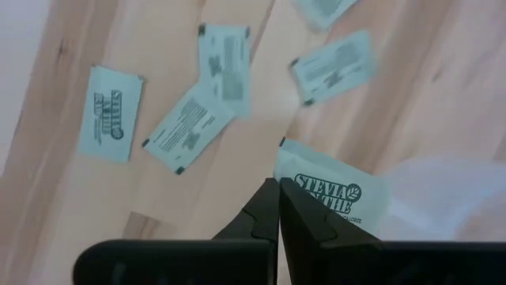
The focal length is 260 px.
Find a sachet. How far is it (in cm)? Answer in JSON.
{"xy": [336, 194], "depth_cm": 11.4}
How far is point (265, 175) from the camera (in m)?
0.20
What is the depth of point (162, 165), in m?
0.19
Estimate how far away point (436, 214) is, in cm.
21.9
